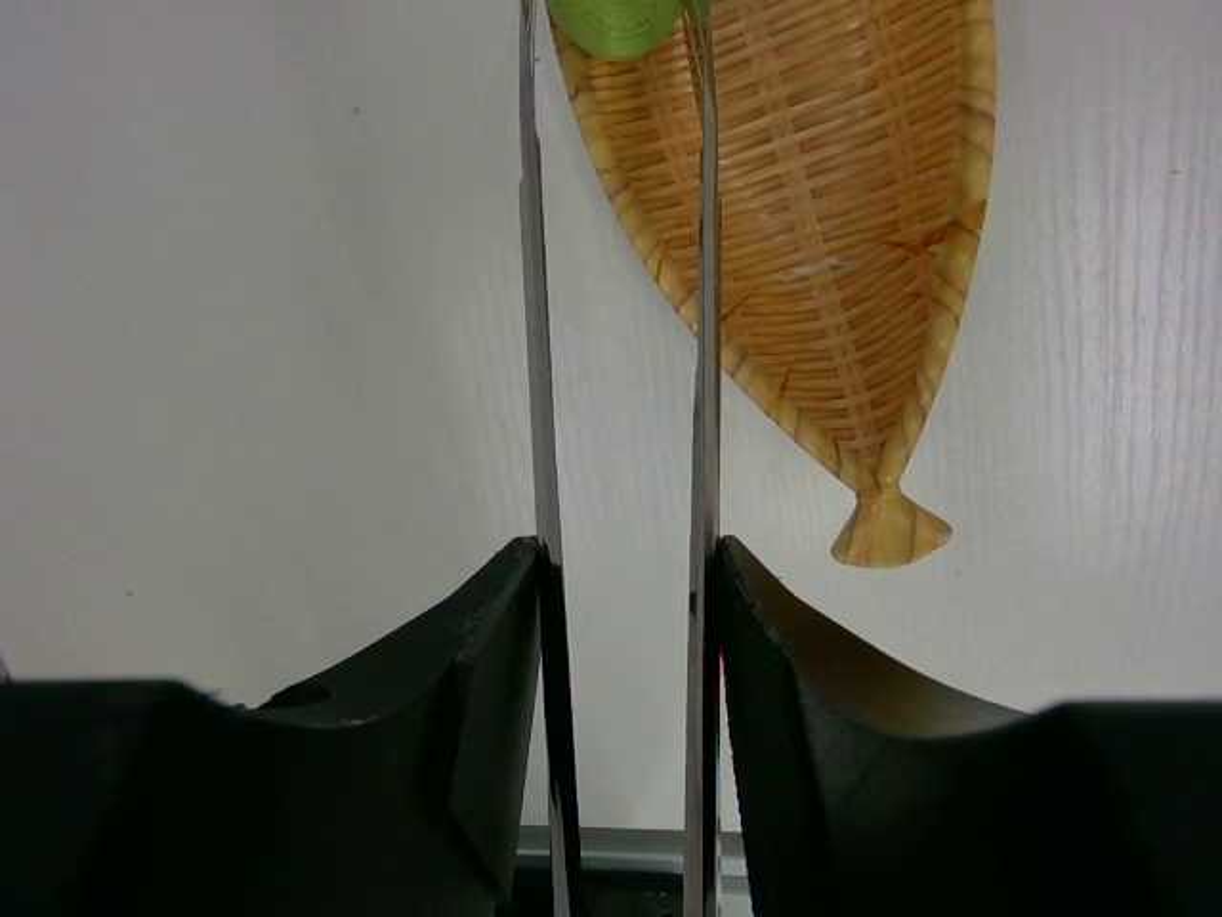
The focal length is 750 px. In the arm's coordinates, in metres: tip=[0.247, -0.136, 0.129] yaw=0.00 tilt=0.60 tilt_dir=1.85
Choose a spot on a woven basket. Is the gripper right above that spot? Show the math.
Woven basket: at (854, 109)
Spot straight below the gripper: (692, 419)
Offset right in the image ≈ 0.046 m
Offset up in the image ≈ 0.095 m
Image right, in the arm's axes = (cos(yaw), sin(yaw)) = (cos(0.00), sin(0.00)) = (1.000, 0.000)
Image up, in the arm's axes = (-sin(yaw), cos(yaw)) = (0.000, 1.000)
Move = offset right × image right + offset up × image up = 0.046 × (1.000, 0.000) + 0.095 × (0.000, 1.000) = (0.046, 0.095) m
New position = tip + move = (0.247, -0.136) + (0.046, 0.095) = (0.293, -0.041) m
Length of the move = √(0.046² + 0.095²) = 0.106 m
Lined up (within 0.02 m)? 0.106 ≥ 0.02, so no
